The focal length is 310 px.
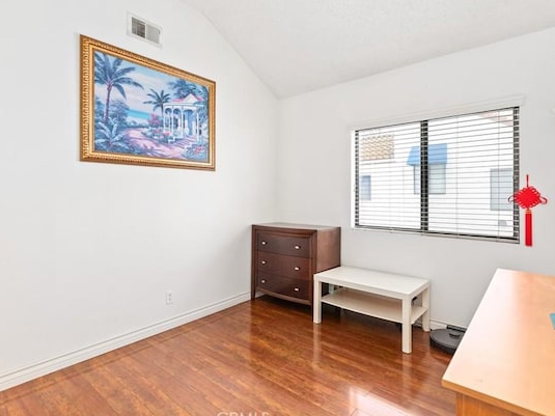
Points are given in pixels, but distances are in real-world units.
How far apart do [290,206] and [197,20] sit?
7.27 ft

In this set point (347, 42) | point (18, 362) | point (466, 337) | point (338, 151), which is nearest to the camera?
point (466, 337)

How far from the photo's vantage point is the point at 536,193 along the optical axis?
2170mm

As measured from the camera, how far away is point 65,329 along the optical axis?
2.35 m

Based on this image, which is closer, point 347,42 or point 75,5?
point 75,5

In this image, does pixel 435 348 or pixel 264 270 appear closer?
pixel 435 348

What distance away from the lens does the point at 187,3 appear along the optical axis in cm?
299

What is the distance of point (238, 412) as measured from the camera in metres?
1.79

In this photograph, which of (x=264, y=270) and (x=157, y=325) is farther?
(x=264, y=270)

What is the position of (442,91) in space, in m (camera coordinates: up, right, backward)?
(1.03, 1.47, -2.65)

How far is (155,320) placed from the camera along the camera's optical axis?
2.84 meters

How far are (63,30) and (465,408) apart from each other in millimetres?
3071

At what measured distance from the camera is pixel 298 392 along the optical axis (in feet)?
6.36

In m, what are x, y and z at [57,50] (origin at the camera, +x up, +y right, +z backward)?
(1.10, -1.52, -2.25)

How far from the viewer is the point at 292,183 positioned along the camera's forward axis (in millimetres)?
3859

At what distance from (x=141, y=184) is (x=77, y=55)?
3.36 feet

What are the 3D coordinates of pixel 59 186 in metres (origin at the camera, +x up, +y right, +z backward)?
(0.15, -1.53, -2.29)

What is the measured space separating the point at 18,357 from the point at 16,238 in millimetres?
785

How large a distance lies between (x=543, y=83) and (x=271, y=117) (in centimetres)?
270

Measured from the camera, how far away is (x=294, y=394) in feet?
6.30

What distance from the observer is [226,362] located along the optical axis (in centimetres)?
232

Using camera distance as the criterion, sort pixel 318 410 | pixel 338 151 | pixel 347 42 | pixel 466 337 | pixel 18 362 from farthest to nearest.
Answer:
pixel 338 151
pixel 347 42
pixel 18 362
pixel 318 410
pixel 466 337

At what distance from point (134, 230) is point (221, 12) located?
2.24 meters
